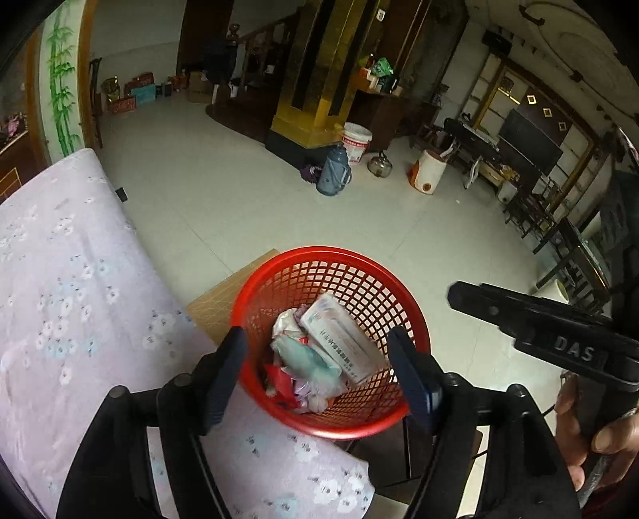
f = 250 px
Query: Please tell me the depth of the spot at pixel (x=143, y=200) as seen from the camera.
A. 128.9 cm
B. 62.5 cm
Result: A
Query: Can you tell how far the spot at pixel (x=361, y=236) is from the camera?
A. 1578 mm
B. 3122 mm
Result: A
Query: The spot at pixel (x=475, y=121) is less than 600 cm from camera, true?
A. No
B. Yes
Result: B
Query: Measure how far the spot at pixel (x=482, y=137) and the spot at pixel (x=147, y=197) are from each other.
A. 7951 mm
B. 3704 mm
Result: B
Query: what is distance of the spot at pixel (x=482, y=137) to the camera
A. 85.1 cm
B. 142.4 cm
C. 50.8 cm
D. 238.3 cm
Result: D
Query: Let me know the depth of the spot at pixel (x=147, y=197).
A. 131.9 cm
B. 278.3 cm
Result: A
